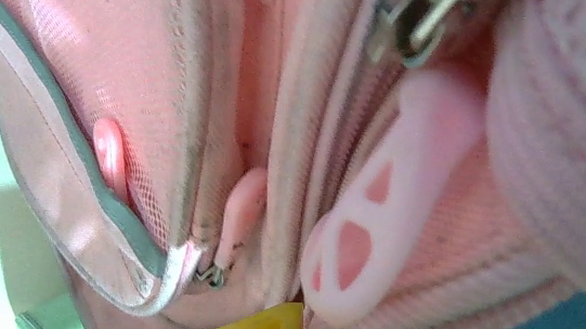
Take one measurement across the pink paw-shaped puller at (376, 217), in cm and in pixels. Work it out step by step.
Real size ≈ 3.7 cm
Edge pixels: (317, 316), (462, 75)
Apparent size = sqrt((462 - 317)^2 + (316 - 75)^2) = 281 px
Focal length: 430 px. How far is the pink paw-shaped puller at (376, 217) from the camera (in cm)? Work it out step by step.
Depth = focal length * real size / apparent size = 430 * 3.7 / 281 = 5.7 cm
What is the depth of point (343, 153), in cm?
6.4
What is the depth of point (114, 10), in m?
0.103
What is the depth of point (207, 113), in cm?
8.9
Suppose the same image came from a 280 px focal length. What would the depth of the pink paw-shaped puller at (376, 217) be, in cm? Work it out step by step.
Depth = focal length * real size / apparent size = 280 * 3.7 / 281 = 3.7 cm
